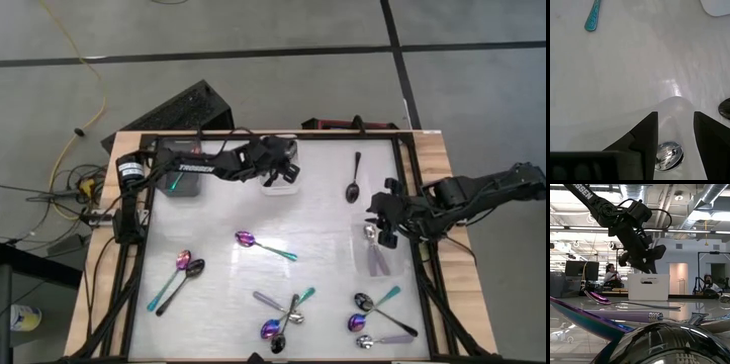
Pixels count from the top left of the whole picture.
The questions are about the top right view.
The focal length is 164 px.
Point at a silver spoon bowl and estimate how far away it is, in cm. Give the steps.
Position in the image: (669, 152)
Endpoints: (669, 141), (669, 170)
Span in the image = 170 - 141 = 29 px
Real span ≈ 3.7 cm
Depth = focal length · real span / span in the image = 164 · 3.7 / 29 = 20.9 cm
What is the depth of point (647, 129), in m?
0.08
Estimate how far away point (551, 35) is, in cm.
28.5
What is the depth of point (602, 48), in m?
0.28
